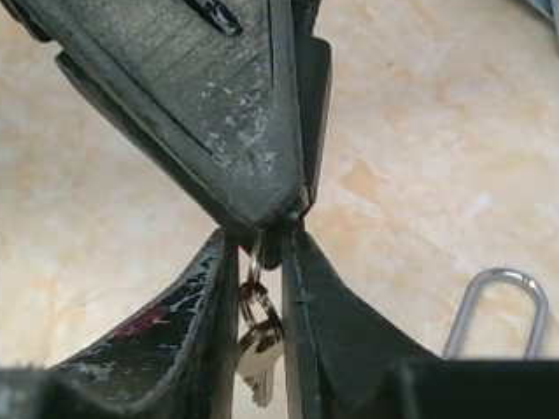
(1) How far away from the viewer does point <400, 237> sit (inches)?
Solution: 17.1 in
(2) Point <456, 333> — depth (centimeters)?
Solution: 38.4 cm
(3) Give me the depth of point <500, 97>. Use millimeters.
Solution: 525 mm
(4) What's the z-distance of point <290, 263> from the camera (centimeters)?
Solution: 12.1 cm
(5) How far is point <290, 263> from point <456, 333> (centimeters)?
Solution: 28.6 cm
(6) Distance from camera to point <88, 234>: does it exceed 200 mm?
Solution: Yes
